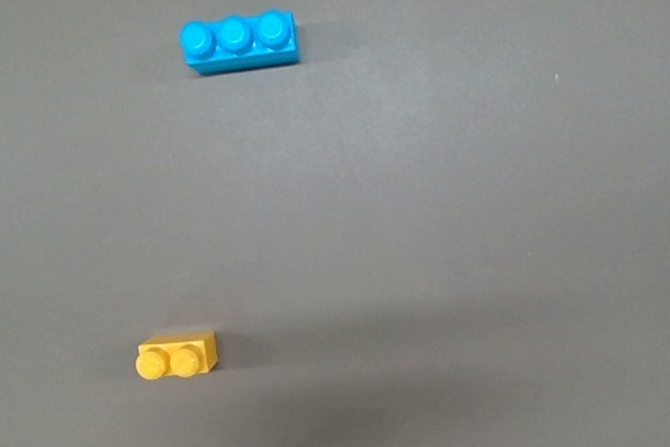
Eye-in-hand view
Quick one: is the yellow block located at (171, 355) under 0.64 inches wide?
no
Which thing is bigger actually, the yellow block located at (171, 355) or the blue brick located at (236, 43)?
the blue brick
